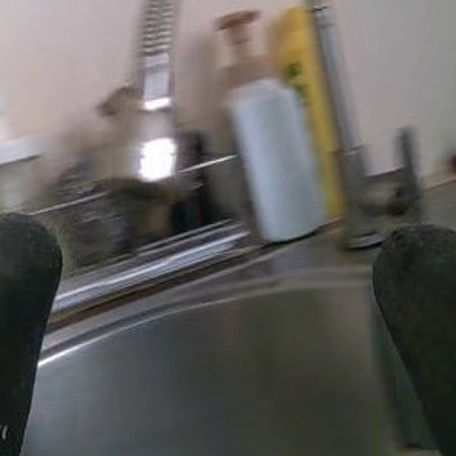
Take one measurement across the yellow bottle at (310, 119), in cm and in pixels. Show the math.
True size ≈ 18.2 cm
Endpoints: (286, 12), (332, 217)
Apparent size = sqrt((332 - 286)^2 + (217 - 12)^2) = 210 px
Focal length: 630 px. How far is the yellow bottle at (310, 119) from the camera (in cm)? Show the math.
Distance from the camera = focal length * true size / apparent size = 630 * 18.2 / 210 = 54.6 cm
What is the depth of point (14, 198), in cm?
44.3
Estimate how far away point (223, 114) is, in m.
0.510
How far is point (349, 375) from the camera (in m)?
0.411
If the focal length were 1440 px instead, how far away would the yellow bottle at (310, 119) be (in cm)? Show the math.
Distance from the camera = focal length * true size / apparent size = 1440 * 18.2 / 210 = 124.8 cm
